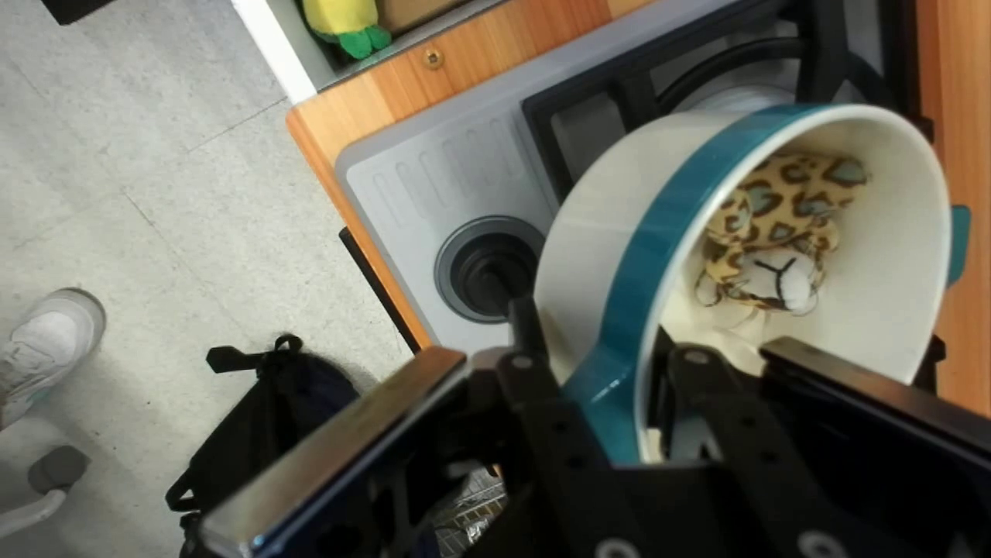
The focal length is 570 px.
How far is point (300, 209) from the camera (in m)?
0.743
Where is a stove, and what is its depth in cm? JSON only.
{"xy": [459, 180], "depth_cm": 21.1}
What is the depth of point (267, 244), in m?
0.760
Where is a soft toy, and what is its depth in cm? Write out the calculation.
Location: (345, 29)
Endpoints: (312, 29), (385, 29)
Apparent span = 385 - 312 = 73 px
Physical span ≈ 3.2 cm
Depth = focal length × physical span / apparent span = 570 × 3.2 / 73 = 25.0 cm
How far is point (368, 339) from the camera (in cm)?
84.6
